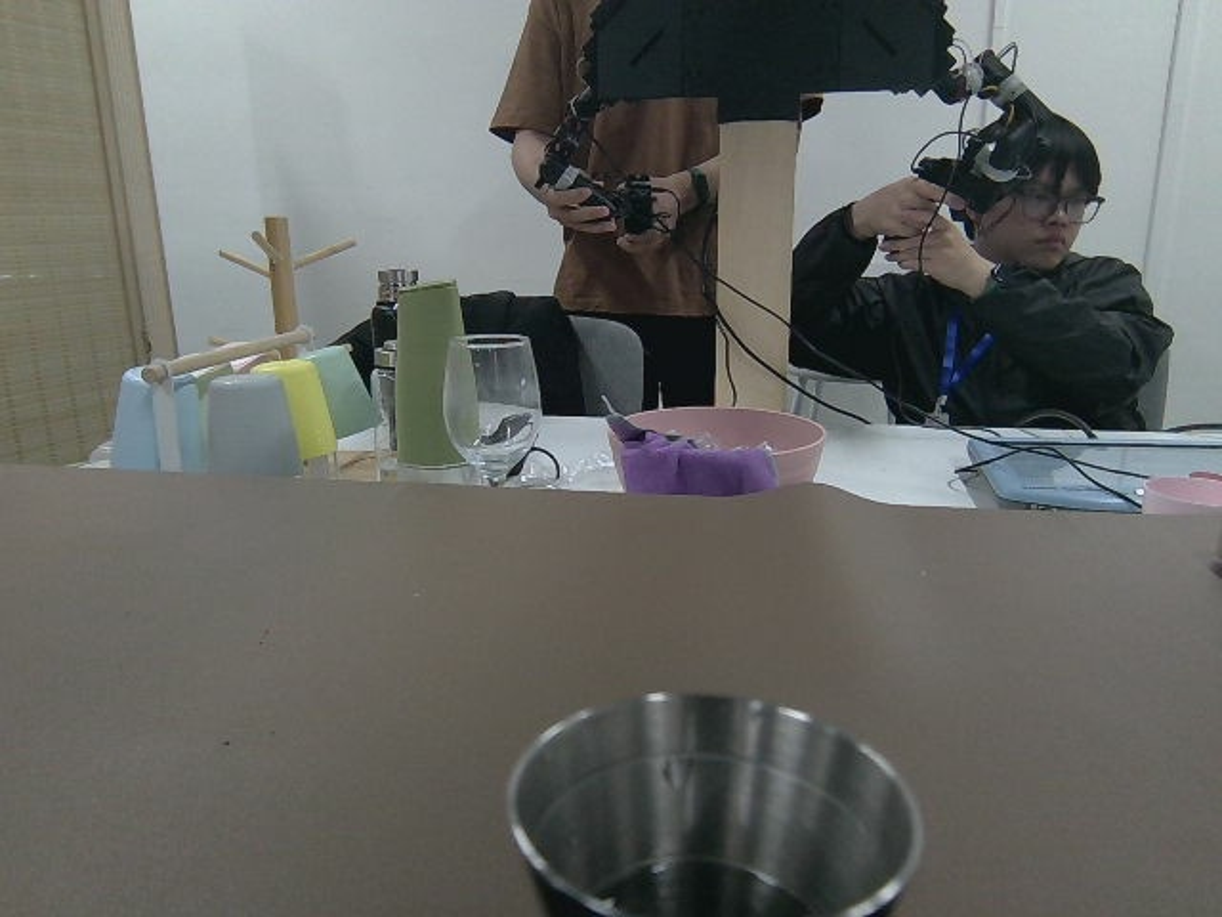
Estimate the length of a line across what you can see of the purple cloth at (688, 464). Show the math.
Physical size ≈ 12.4 cm
Endpoints: (621, 461), (773, 468)
Size in pixels = sqrt((773 - 621)^2 + (468 - 461)^2) = 152 px
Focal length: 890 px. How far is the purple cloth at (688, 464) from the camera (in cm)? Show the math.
Depth = focal length * physical size / size in pixels = 890 * 12.4 / 152 = 72.6 cm
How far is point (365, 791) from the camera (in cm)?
29.3
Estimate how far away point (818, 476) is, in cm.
100.7
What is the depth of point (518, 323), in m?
1.399
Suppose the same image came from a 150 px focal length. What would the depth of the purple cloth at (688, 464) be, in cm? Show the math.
Depth = focal length * physical size / size in pixels = 150 * 12.4 / 152 = 12.2 cm
